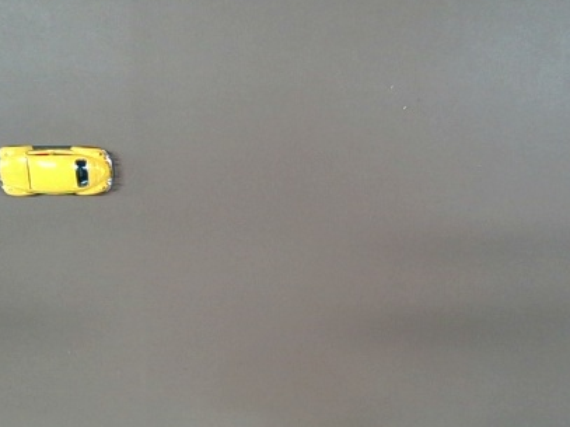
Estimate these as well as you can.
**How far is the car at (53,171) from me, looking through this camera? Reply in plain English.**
Depth: 0.507 m.

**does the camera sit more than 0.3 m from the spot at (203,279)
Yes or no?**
Yes

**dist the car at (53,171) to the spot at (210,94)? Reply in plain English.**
Somewhere around 0.164 m.

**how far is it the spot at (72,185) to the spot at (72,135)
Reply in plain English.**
My estimate is 0.055 m.

